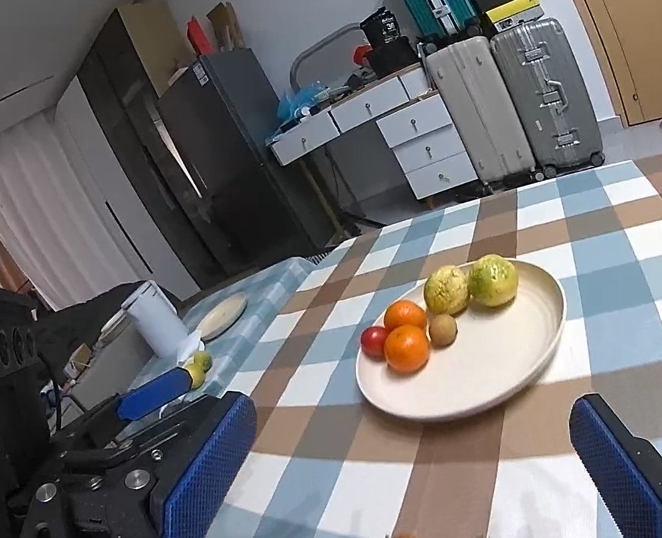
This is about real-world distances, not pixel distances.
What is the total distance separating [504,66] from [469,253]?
163.6 cm

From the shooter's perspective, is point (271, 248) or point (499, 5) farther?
point (271, 248)

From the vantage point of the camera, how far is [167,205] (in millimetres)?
3103

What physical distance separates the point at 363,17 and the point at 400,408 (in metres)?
2.628

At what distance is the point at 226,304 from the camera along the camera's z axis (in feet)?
3.909

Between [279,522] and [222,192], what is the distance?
265.1 centimetres

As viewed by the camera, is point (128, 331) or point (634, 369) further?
point (128, 331)

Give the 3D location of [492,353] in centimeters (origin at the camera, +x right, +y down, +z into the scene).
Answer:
(13.7, 7.3, 30.0)

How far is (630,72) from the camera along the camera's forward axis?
1.748 meters

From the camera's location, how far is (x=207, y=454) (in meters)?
0.081

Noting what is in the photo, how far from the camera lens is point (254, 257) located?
114.97 inches

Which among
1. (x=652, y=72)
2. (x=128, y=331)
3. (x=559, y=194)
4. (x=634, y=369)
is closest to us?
(x=634, y=369)

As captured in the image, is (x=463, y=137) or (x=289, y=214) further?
(x=289, y=214)

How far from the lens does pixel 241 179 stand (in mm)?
2529

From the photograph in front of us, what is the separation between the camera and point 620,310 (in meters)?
0.249

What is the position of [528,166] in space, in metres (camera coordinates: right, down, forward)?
(1.034, -0.570, 1.795)

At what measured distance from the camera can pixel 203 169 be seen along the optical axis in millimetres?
2651

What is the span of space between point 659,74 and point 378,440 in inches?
116.85

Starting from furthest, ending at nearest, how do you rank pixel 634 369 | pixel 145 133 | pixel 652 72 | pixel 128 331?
pixel 145 133, pixel 652 72, pixel 128 331, pixel 634 369

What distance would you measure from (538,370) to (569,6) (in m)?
2.708

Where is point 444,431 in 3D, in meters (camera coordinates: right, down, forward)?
(0.083, 0.125, 0.264)

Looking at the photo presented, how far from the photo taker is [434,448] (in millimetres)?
255

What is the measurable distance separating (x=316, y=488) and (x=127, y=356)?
127.1cm
